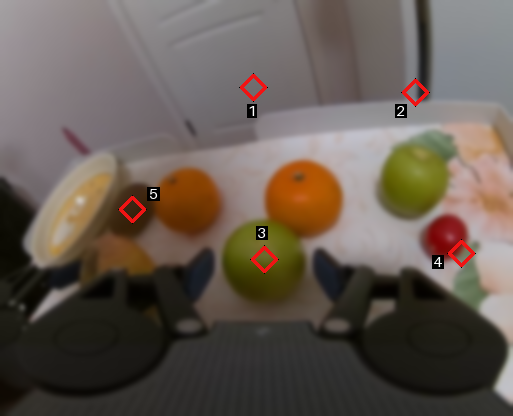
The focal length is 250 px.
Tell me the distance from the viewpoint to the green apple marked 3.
I'd say 12.5 cm.
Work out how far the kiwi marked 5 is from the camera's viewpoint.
Roughly 24.4 cm from the viewpoint.
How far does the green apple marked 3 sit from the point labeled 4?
Roughly 14.7 cm in a straight line.
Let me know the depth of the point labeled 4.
Its depth is about 13.6 cm.
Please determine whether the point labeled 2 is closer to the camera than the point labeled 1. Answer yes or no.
yes
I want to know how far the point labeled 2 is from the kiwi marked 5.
I get 36.4 cm.
